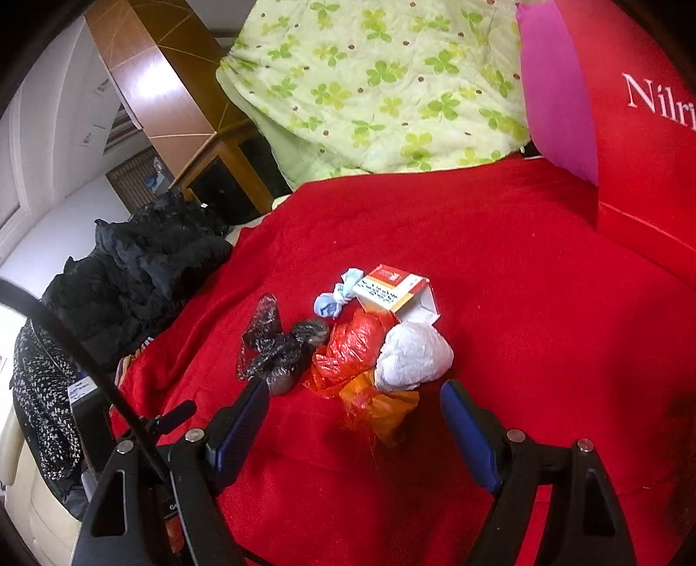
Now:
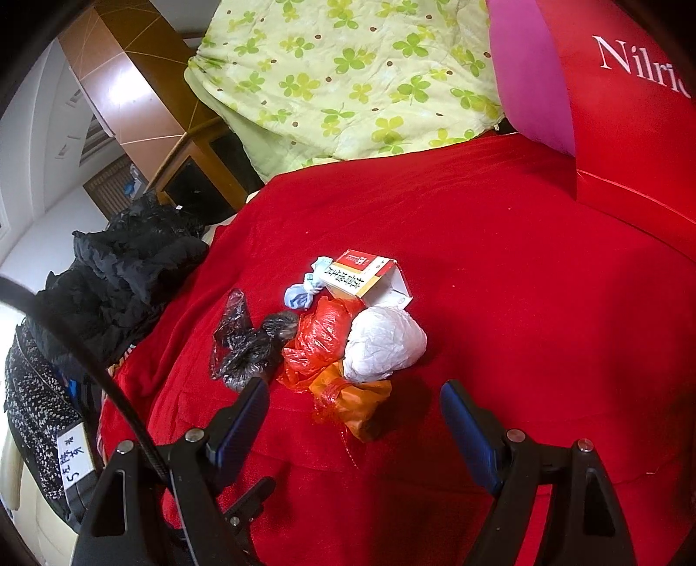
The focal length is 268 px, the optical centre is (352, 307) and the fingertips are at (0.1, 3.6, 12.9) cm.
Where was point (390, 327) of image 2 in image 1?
[421, 342]
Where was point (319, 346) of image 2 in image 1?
[353, 356]
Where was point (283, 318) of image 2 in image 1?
[313, 325]
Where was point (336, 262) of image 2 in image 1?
[369, 276]
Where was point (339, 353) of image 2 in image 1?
[370, 363]
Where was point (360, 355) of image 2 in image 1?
[392, 366]
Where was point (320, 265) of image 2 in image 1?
[351, 276]
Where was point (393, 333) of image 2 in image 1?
[424, 348]
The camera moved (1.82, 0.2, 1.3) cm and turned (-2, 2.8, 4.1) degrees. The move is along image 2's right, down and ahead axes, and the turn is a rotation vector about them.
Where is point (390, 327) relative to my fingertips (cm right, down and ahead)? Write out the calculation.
Same point in image 1: (421, 342)
Lens distortion: too large to triangulate
Depth by eye ~ 19.0 cm
Right of the camera = (x - centre x) * depth / focal length = (390 - 352) * 19.0 / 268 = 2.7 cm
Down from the camera = (y - centre y) * depth / focal length = (327 - 307) * 19.0 / 268 = 1.4 cm
From the fingertips = (right, down, depth) - fingertips = (2.7, 1.4, 19.0) - (0.1, 3.6, 12.9) = (2.6, -2.2, 6.1) cm
Between the fingers? no
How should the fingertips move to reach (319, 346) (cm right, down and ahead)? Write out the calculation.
Same point in image 1: (353, 356)
Lens distortion: small
Corrected for the turn = (353, 356) rotated by (2, -2.8, -4.1) degrees = (343, 347)
Shift in x = 343 - 319 = 24 px
Pixels from centre = 343 - 352 = -9 px
Depth = (focal length * move right - pixels from centre * move ahead) / shift = (268 * 1.82 - (-9) * 1.3) / 24 = (487.76 - (-11.7)) / 24 = 499.46 / 24 = 20.8 cm
Right of the camera = (x - centre x) * depth / focal length = (319 - 352) * 20.8 / 268 = -2.6 cm
Down from the camera = (y - centre y) * depth / focal length = (346 - 307) * 20.8 / 268 = 3.0 cm
From the fingertips = (right, down, depth) - fingertips = (-2.6, 3.0, 20.8) - (0.1, 3.6, 12.9) = (-2.7, -0.6, 7.9) cm
Between the fingers? no
